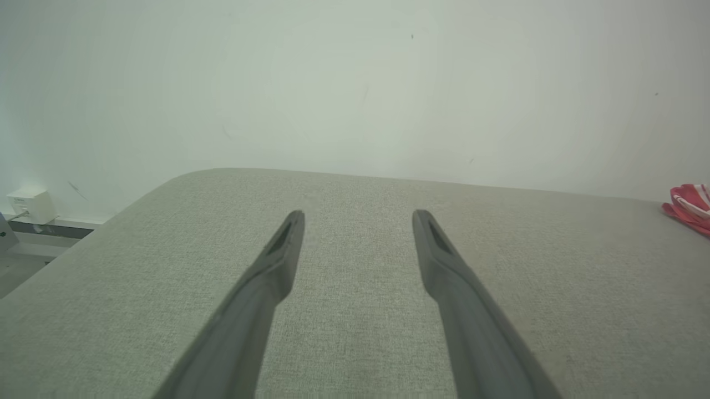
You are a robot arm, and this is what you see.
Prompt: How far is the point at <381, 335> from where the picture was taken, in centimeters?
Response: 21.6 centimeters

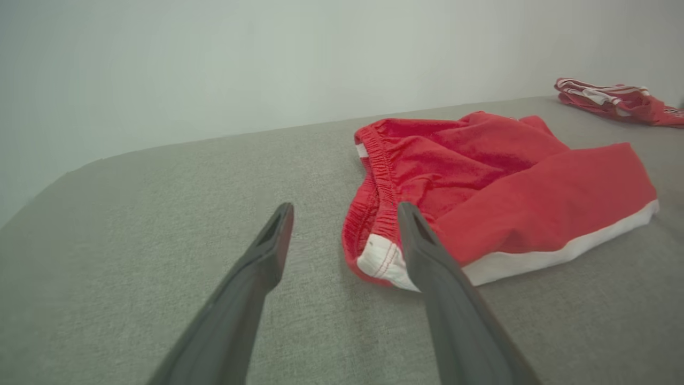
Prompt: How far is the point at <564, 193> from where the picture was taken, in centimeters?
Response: 19.3 centimeters

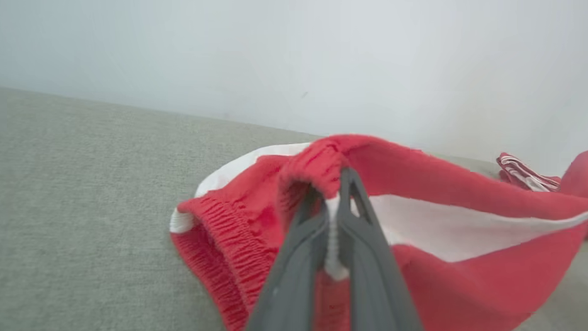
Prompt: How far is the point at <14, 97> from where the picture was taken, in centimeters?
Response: 27.7 centimeters

